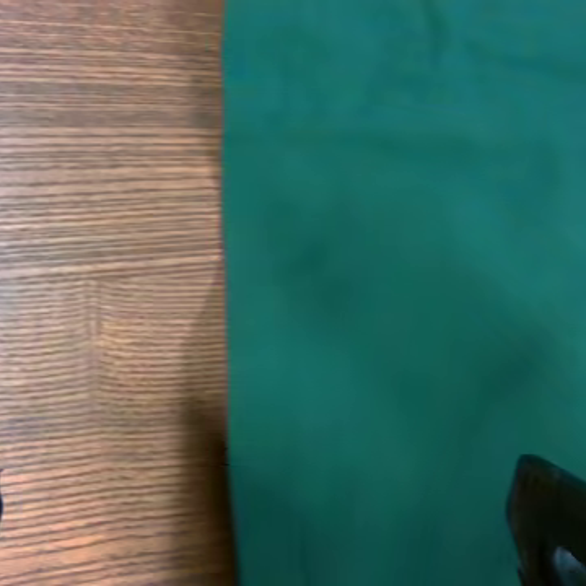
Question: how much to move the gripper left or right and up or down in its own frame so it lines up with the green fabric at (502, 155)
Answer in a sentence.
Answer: Aligning the claw with the green fabric at (502, 155) in the end effector's frame takes 3.8 inches to the right and 1.2 inches up.

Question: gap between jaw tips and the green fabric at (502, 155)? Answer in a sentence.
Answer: The fingertips are 6.8 inches from the green fabric at (502, 155).

